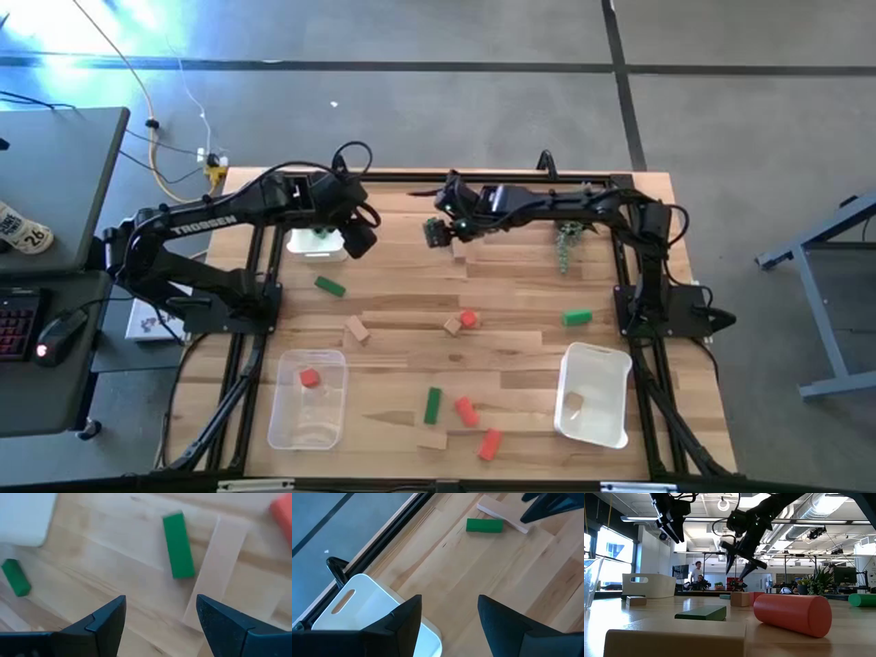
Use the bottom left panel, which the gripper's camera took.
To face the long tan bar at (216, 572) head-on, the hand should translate 2.4 inches to the right and 0.2 inches up.
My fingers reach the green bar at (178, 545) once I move 0.9 inches to the right, 1.1 inches up and 2.9 inches forward.
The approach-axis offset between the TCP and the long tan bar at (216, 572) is 1.9 inches.
